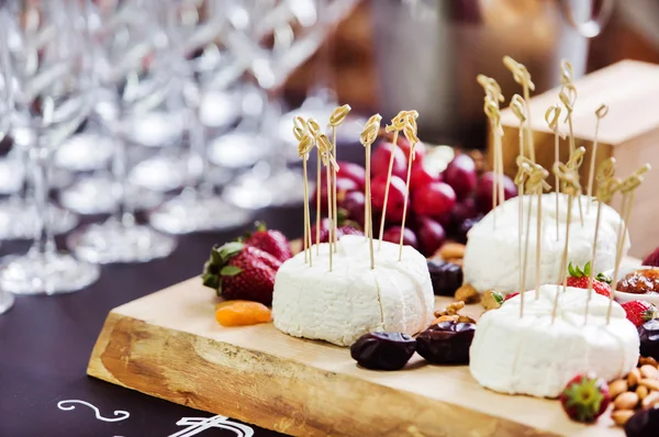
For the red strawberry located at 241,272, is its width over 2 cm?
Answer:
Yes
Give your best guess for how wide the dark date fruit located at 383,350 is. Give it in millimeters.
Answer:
I'd put it at 22 mm.
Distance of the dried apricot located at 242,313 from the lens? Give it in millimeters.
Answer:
Its depth is about 1155 mm.
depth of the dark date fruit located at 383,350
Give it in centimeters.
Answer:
107 cm or so.
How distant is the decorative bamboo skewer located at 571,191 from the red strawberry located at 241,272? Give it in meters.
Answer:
0.26 m or so.
